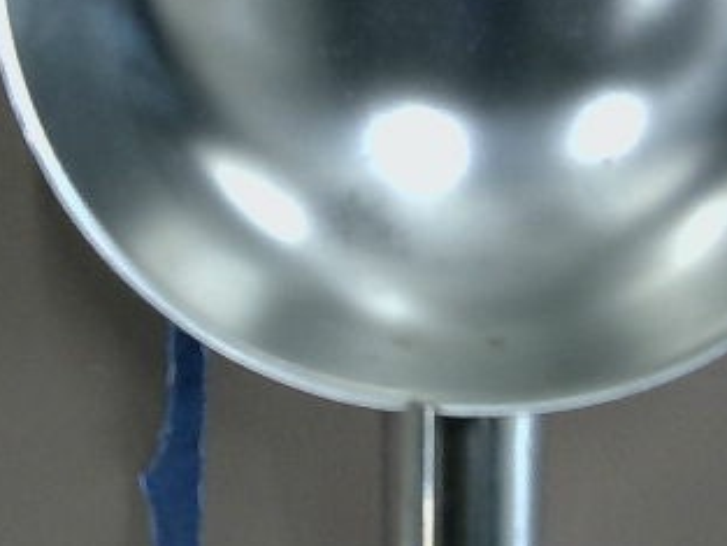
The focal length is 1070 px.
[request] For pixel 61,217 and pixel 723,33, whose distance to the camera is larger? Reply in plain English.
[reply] The more distant is pixel 61,217.
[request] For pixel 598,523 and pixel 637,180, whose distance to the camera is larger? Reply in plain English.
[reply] The more distant is pixel 598,523.
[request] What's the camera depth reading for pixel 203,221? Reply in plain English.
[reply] Maybe 12.4cm.
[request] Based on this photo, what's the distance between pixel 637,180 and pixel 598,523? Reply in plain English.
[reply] Straight line: 6.6cm.
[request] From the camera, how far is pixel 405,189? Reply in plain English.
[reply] It's about 13.2cm away.
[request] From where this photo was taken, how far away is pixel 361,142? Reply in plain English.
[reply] It's about 13.2cm away.
